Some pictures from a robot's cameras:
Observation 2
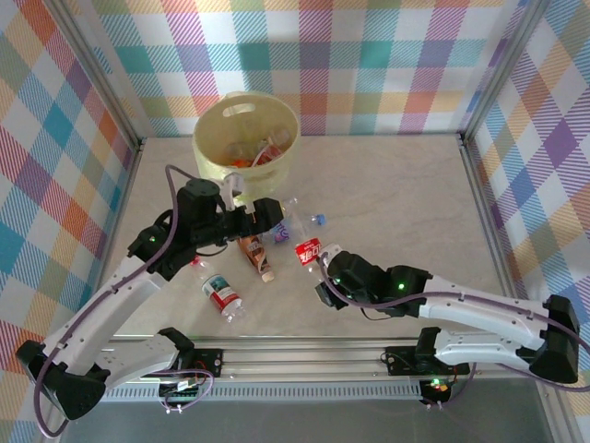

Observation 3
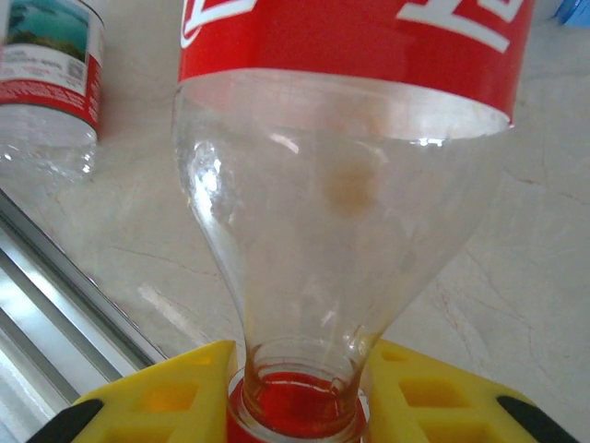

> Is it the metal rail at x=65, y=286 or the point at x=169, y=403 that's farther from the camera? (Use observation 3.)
metal rail at x=65, y=286
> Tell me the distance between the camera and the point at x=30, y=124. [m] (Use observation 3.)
0.230
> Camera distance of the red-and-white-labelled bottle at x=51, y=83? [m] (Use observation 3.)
0.233
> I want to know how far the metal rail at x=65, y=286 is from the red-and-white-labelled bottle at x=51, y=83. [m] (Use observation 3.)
0.141
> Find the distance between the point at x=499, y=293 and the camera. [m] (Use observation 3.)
0.216
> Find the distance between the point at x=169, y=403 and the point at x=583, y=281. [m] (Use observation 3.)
0.240
